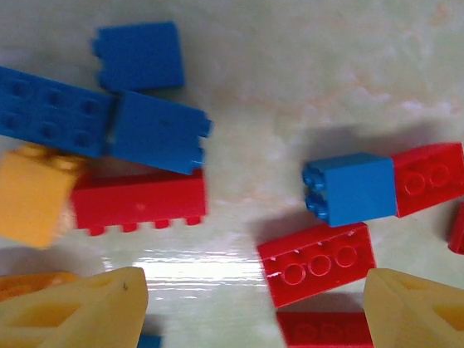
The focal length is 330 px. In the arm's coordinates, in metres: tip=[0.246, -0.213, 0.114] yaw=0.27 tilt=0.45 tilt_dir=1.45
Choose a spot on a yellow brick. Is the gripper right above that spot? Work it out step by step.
Yellow brick: pixel (34, 180)
Going straight down, the gripper lands at: (225, 196)
Offset right in the image ≈ -0.091 m
Offset up in the image ≈ 0.016 m
Image right, in the arm's axes = (cos(yaw), sin(yaw)) = (cos(0.27), sin(0.27)) = (0.964, 0.267)
Image up, in the arm's axes = (-sin(yaw), cos(yaw)) = (-0.267, 0.964)
Move = offset right × image right + offset up × image up = -0.091 × (0.964, 0.267) + 0.016 × (-0.267, 0.964) = (-0.092, -0.009) m
Target = tip + move = (0.246, -0.213) + (-0.092, -0.009) = (0.154, -0.222) m
Distance to move = √((-0.092)² + (-0.009)²) = 0.092 m
Lined up (within 0.02 m)? 0.092 ≥ 0.02, so no
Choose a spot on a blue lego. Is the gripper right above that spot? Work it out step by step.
Blue lego: pixel (352, 187)
Going straight down, the gripper lands at: (225, 196)
Offset right in the image ≈ 0.064 m
Offset up in the image ≈ 0.009 m
Image right, in the arm's axes = (cos(yaw), sin(yaw)) = (cos(0.27), sin(0.27)) = (0.964, 0.267)
Image up, in the arm's axes = (-sin(yaw), cos(yaw)) = (-0.267, 0.964)
Move = offset right × image right + offset up × image up = 0.064 × (0.964, 0.267) + 0.009 × (-0.267, 0.964) = (0.059, 0.026) m
Target = tip + move = (0.246, -0.213) + (0.059, 0.026) = (0.305, -0.187) m
Distance to move = √(0.059² + 0.026²) = 0.064 m
Lined up (within 0.02 m)? 0.064 ≥ 0.02, so no
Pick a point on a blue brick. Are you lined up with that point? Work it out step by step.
Blue brick: pixel (139, 54)
Going straight down, the gripper lands at: (225, 196)
Offset right in the image ≈ -0.044 m
Offset up in the image ≈ 0.077 m
Image right, in the arm's axes = (cos(yaw), sin(yaw)) = (cos(0.27), sin(0.27)) = (0.964, 0.267)
Image up, in the arm's axes = (-sin(yaw), cos(yaw)) = (-0.267, 0.964)
Move = offset right × image right + offset up × image up = -0.044 × (0.964, 0.267) + 0.077 × (-0.267, 0.964) = (-0.063, 0.062) m
Target = tip + move = (0.246, -0.213) + (-0.063, 0.062) = (0.183, -0.151) m
Distance to move = √((-0.063)² + 0.062²) = 0.088 m
Lined up (within 0.02 m)? 0.088 ≥ 0.02, so no
